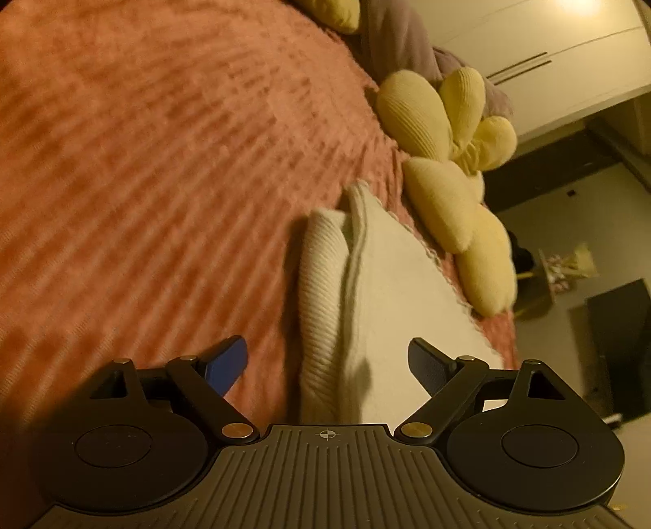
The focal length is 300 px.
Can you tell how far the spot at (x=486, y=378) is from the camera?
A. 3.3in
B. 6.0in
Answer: A
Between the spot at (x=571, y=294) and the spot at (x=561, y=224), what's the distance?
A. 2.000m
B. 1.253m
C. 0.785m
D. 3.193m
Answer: C
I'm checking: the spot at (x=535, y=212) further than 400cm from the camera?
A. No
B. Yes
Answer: A
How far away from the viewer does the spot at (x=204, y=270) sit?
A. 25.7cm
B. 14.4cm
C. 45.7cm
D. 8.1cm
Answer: B
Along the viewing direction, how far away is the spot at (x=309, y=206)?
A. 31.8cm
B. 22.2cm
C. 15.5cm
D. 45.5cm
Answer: B
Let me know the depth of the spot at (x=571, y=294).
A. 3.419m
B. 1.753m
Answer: B
